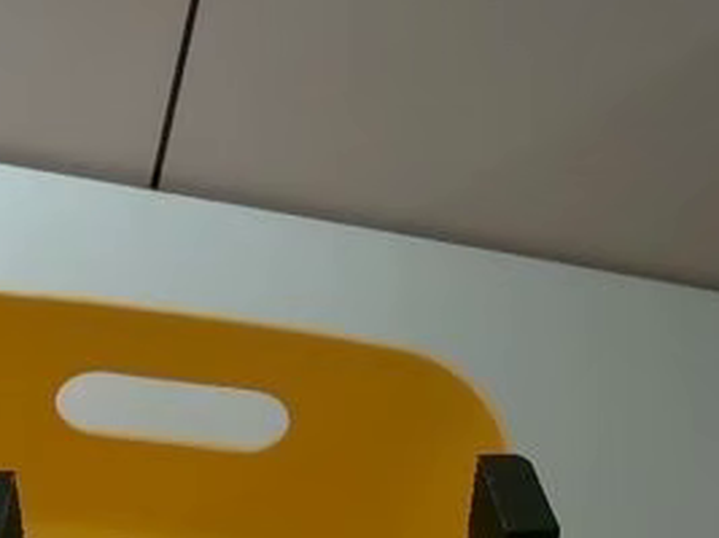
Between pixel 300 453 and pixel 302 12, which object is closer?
pixel 300 453

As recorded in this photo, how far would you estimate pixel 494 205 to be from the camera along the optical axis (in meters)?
0.607

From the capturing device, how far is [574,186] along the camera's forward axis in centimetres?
60.5

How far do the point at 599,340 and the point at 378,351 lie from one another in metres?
0.274

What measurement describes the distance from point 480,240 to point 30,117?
0.260 m

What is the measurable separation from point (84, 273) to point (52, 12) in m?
0.123

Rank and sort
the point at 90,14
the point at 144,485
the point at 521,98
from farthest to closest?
the point at 521,98, the point at 90,14, the point at 144,485

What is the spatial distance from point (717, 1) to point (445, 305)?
19.4 cm

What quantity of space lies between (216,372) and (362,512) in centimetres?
9.1

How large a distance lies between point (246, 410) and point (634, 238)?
27.3 cm

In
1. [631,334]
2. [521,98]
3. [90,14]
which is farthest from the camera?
[631,334]

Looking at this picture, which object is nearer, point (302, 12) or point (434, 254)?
point (302, 12)

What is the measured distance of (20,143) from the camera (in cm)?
53.9

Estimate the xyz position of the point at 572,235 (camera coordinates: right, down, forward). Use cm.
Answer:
(11.9, -1.8, 62.8)

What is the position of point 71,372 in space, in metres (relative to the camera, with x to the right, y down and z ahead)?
(-0.095, 0.034, 0.342)

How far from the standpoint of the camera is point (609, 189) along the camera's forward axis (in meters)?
0.607

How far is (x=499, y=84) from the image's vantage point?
0.552m

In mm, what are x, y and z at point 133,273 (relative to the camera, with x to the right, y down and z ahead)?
(-112, 2, 519)

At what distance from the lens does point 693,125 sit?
58.5 centimetres

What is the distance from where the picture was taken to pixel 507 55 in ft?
1.773

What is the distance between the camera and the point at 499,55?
540 mm

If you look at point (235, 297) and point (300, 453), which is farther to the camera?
point (235, 297)

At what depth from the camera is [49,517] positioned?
0.385m
